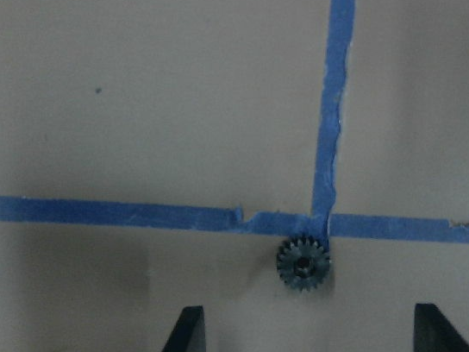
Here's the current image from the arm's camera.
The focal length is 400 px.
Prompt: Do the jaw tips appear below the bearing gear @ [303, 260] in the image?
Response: yes

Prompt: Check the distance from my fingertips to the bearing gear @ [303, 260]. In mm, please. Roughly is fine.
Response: 23 mm

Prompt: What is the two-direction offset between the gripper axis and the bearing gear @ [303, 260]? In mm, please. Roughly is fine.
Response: left by 1 mm, up by 22 mm

